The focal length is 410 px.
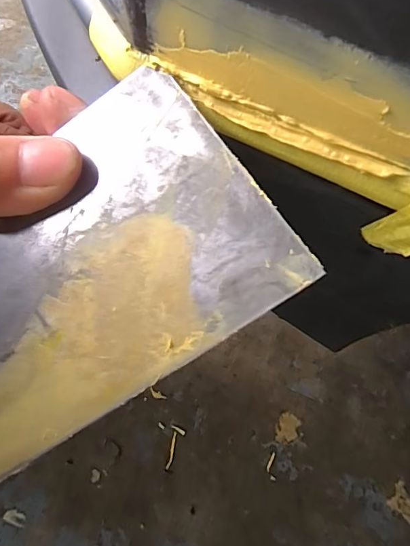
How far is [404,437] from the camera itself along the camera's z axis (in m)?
0.510

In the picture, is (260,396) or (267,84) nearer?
(267,84)

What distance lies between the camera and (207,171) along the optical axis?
102 mm

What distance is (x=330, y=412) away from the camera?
0.510 metres

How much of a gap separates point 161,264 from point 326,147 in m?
0.051

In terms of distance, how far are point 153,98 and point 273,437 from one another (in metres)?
0.449

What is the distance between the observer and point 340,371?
0.536m

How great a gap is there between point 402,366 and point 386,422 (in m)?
0.072

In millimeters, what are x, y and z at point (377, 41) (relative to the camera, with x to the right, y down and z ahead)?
(33, -45, 76)

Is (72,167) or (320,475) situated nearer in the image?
(72,167)

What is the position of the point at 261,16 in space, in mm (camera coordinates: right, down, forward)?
(12, -55, 82)

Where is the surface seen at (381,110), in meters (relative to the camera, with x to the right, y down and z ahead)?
(0.038, -0.036, 0.089)

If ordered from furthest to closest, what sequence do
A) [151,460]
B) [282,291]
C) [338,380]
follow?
[338,380] → [151,460] → [282,291]

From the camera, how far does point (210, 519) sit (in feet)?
1.477

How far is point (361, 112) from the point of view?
0.299 feet

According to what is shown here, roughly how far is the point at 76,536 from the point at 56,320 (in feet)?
1.333

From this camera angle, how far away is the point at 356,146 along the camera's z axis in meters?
0.100

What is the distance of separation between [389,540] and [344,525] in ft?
0.140

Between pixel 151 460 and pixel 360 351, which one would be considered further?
pixel 360 351

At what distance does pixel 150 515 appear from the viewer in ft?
1.453

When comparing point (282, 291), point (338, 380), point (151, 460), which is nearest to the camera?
point (282, 291)

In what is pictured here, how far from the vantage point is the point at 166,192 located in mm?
104
